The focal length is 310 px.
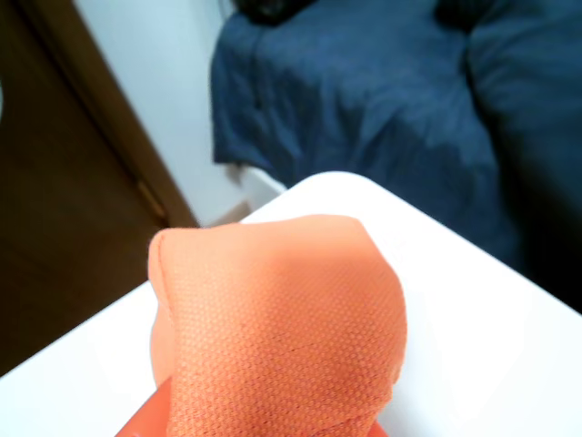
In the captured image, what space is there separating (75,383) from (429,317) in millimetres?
173

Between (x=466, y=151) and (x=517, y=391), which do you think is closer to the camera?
(x=517, y=391)

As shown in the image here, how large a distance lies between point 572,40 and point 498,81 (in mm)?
63

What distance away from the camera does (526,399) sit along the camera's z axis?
0.433ft

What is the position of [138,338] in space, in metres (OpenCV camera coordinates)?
(-0.076, 0.058, 0.159)

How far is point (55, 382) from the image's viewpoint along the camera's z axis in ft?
0.492

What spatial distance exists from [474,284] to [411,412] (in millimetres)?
72

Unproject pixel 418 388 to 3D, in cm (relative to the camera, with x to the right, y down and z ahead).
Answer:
(5.7, 7.2, 13.9)

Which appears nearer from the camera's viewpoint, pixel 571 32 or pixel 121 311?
pixel 121 311

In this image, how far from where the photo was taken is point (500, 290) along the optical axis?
160mm

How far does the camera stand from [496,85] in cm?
29.2

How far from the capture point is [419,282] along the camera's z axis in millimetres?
166

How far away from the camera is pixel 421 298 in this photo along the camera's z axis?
161 millimetres

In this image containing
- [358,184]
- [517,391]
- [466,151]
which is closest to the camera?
[517,391]

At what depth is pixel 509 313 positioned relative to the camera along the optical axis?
6.03 inches

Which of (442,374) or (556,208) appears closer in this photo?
(442,374)

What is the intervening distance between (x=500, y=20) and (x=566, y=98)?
120 mm

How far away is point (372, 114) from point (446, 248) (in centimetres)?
23.4

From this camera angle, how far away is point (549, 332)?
14.7cm

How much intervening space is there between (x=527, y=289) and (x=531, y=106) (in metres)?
0.188

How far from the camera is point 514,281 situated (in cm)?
16.2

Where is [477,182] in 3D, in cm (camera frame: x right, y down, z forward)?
(18.7, -4.0, 31.3)

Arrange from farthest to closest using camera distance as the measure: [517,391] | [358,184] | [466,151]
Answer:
[466,151] > [358,184] > [517,391]
